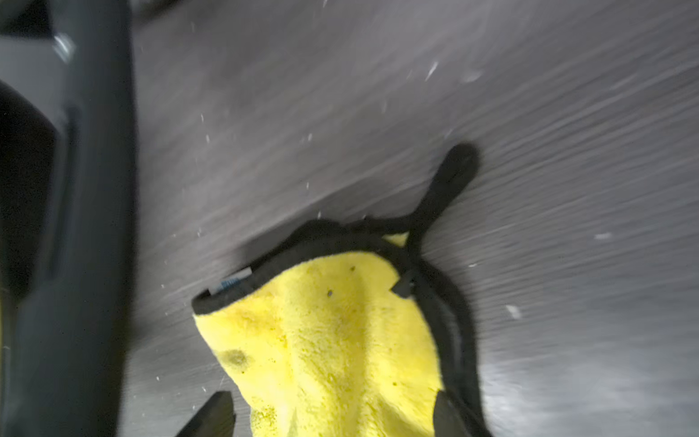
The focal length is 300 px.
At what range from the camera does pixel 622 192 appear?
0.385 feet

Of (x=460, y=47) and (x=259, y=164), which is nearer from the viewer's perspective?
(x=460, y=47)

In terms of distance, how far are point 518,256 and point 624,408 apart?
0.064 metres

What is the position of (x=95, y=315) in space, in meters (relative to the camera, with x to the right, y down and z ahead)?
(-0.071, 0.025, 0.081)

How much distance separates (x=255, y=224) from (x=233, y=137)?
55 mm

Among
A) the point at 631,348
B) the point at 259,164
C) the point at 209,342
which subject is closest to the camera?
the point at 631,348

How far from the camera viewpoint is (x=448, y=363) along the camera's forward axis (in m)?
0.136

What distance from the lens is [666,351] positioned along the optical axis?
4.41 inches

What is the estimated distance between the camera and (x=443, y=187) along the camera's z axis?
0.144m

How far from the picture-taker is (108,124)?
0.340ft

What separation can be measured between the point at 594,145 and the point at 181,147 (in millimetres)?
236

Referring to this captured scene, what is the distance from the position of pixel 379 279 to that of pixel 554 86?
0.104 m

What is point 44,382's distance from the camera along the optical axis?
71 mm

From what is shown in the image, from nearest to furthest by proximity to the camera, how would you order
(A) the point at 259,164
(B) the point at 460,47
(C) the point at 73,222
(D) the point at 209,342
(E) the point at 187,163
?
(C) the point at 73,222
(B) the point at 460,47
(D) the point at 209,342
(A) the point at 259,164
(E) the point at 187,163

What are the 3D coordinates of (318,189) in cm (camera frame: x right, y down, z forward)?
(-1.8, -1.5, 17.1)

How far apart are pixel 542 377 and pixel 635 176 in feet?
0.268

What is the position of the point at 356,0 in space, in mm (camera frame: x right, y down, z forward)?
(3, -105, 161)

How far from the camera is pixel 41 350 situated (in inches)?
2.89

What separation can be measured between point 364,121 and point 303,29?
0.064m

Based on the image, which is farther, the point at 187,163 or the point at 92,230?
the point at 187,163

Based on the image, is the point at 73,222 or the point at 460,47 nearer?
the point at 73,222

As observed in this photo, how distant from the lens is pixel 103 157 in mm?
98

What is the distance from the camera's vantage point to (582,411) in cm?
12.2
